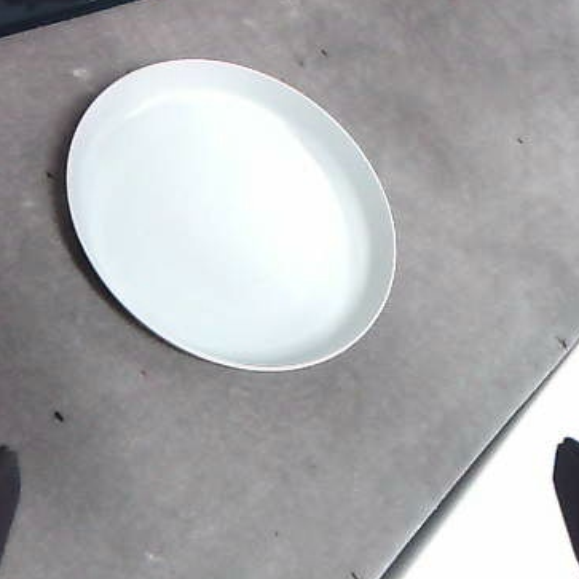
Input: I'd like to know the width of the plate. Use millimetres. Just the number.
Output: 188
